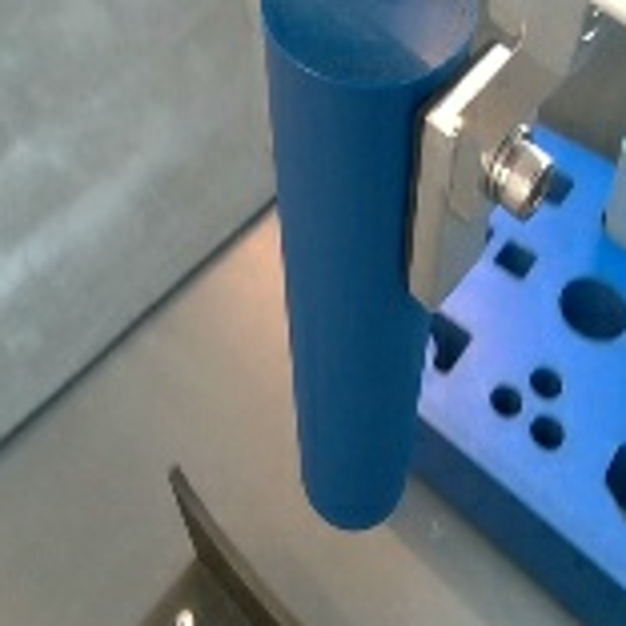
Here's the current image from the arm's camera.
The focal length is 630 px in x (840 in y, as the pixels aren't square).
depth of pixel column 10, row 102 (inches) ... 18.2
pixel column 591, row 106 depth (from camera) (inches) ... 21.2
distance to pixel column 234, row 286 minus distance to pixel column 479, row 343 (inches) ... 4.6
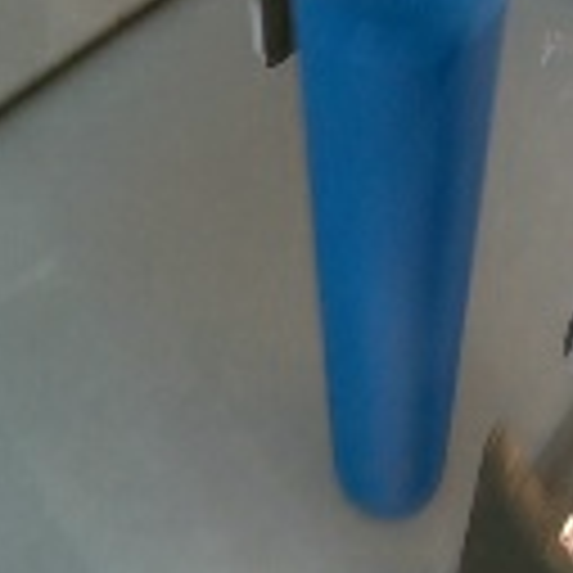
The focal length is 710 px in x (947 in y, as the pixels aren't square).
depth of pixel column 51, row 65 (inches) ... 13.6
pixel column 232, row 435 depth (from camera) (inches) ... 10.1
